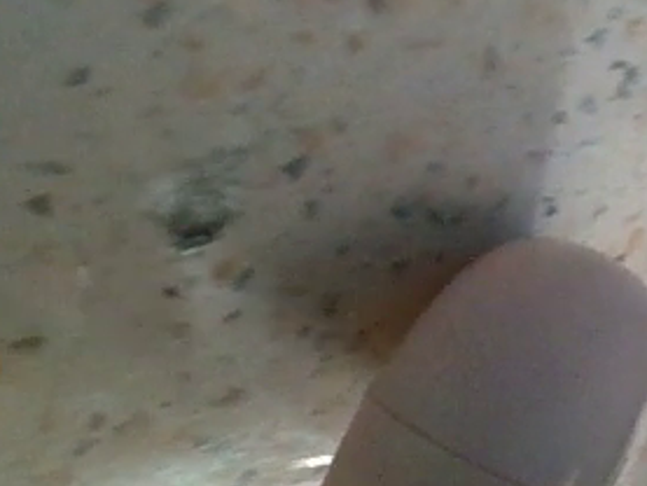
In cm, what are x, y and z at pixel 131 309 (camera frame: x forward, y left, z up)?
(7.1, 1.4, -0.5)

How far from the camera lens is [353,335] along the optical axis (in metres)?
0.089

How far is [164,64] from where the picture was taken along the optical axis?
6.0cm

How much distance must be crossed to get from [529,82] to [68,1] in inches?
1.70

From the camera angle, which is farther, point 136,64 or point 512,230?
point 512,230

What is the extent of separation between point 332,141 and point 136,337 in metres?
0.022

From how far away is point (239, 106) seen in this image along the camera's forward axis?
65 millimetres

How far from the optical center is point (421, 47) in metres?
0.071

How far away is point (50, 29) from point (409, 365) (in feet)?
0.120

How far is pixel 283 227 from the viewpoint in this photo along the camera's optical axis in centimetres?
7.5

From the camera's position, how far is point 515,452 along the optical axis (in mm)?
67

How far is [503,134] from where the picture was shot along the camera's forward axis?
84 mm

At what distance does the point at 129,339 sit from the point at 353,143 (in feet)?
0.076

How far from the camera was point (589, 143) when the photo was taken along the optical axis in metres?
0.093

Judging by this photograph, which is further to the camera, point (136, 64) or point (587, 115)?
point (587, 115)

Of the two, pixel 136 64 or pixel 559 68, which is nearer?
pixel 136 64

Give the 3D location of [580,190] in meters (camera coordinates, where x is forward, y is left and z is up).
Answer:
(0.097, -0.028, 0.006)

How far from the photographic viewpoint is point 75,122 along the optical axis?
0.193 ft

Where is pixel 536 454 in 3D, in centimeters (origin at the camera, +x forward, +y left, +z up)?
(6.8, -1.6, -1.6)
